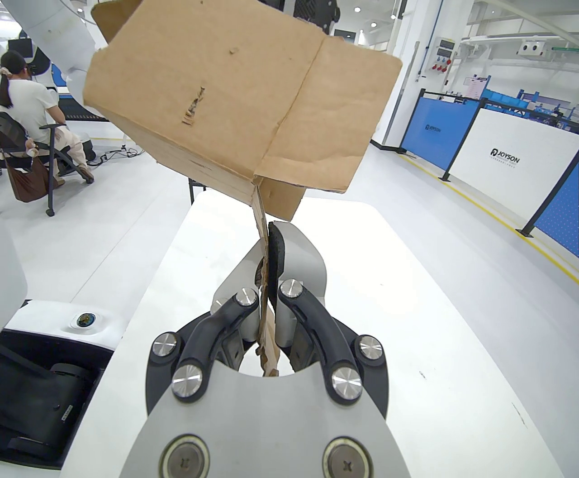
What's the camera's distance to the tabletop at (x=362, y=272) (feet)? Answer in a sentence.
That's 1.5 feet.
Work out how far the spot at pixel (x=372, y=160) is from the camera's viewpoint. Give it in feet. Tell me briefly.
Depth: 11.6 feet.
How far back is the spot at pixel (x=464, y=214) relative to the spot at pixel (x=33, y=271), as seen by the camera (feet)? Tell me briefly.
By about 4.2 feet.
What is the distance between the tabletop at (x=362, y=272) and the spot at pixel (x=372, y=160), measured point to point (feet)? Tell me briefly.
Best guess: 11.9 feet.
